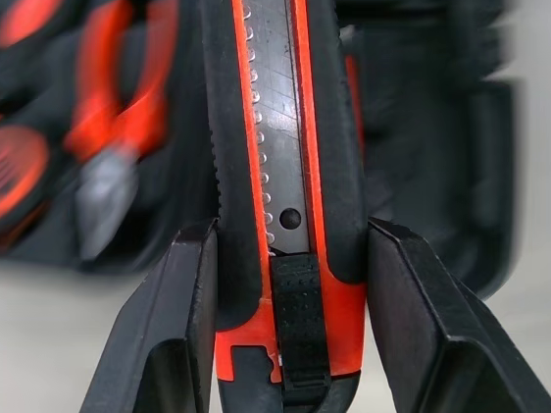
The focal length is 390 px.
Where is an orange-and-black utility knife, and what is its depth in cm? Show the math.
Pixel: (282, 123)
Opposite edges: (221, 205), (364, 199)
Apparent span = √((364 - 221)² + (205 - 199)²) = 143 px
Actual span ≈ 3.5 cm
Distance = focal length × actual span / apparent span = 390 × 3.5 / 143 = 9.5 cm
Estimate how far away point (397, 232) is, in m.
0.09
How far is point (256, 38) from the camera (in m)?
0.09
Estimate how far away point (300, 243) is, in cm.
9.3
